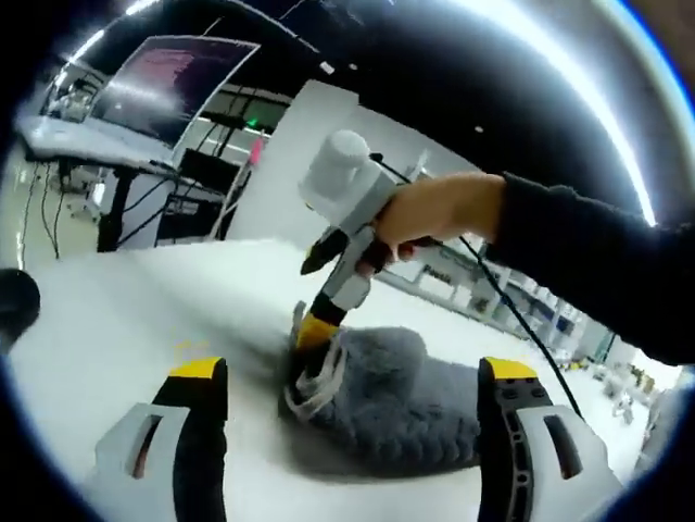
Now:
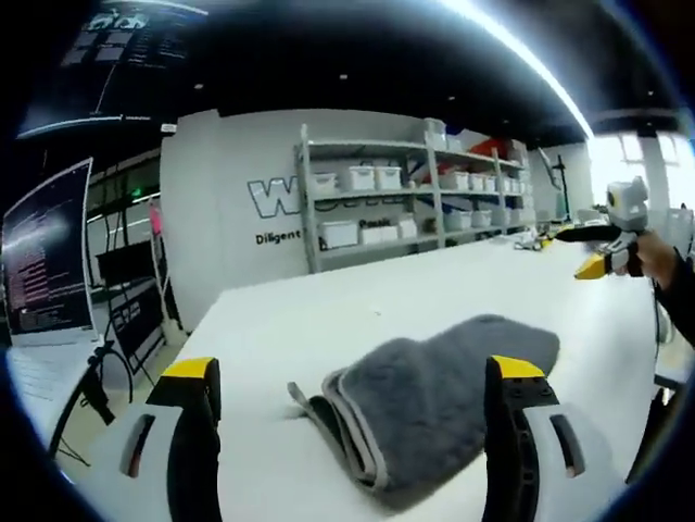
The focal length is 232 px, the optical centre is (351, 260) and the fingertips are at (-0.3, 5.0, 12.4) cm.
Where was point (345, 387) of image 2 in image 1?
[343, 340]
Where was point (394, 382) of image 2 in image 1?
[389, 358]
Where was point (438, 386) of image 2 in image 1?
[427, 388]
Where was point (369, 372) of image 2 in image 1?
[372, 340]
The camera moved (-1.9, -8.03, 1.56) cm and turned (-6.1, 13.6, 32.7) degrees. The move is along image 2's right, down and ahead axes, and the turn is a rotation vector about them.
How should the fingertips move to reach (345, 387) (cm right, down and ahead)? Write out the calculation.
Match in image 1: (343, 340)
Lens distortion: too large to triangulate
Estimated depth ~ 24.5 cm
Right of the camera ~ -0.7 cm
Down from the camera ~ 15.1 cm
Offset = (right, down, depth) - fingertips = (-0.7, 15.1, 24.5) - (-0.3, 5.0, 12.4) = (-0.4, 10.1, 12.1) cm
If I closed now, would that point be between the fingertips? no
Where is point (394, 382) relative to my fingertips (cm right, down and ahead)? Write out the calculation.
Match in image 1: (389, 358)
Lens distortion: too large to triangulate
Estimated depth ~ 23.4 cm
Right of the camera ~ 4.9 cm
Down from the camera ~ 13.8 cm
Offset = (right, down, depth) - fingertips = (4.9, 13.8, 23.4) - (-0.3, 5.0, 12.4) = (5.2, 8.8, 11.0) cm
If I closed now, would that point be between the fingertips? no
